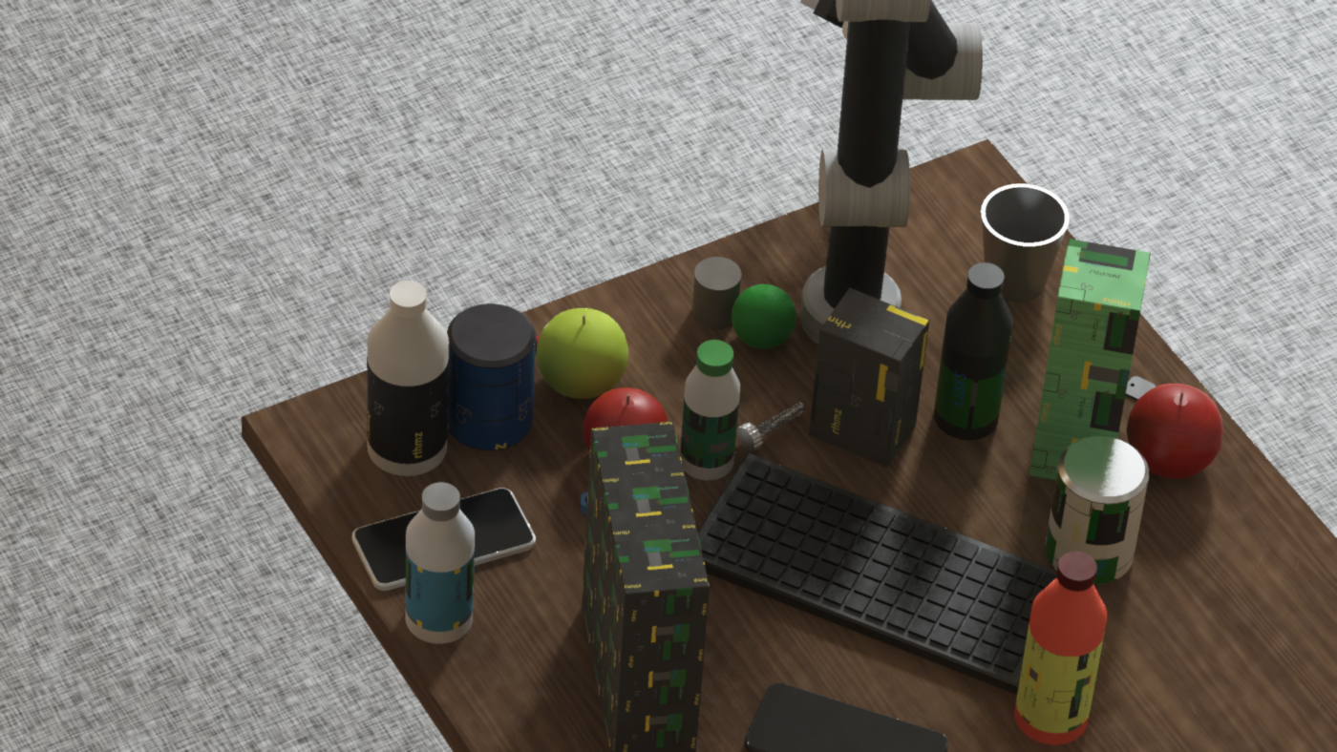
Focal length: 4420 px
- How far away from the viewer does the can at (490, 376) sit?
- about 3.66 m
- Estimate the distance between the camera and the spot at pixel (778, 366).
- about 3.81 m
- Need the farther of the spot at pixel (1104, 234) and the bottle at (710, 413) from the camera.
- the spot at pixel (1104, 234)
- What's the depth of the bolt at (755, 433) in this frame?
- about 3.73 m
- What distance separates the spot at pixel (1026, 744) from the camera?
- about 3.54 m
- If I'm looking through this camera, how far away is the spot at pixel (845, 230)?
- about 3.74 m
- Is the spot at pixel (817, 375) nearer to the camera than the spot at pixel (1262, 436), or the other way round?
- the spot at pixel (817, 375)
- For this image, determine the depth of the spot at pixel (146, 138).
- about 4.83 m
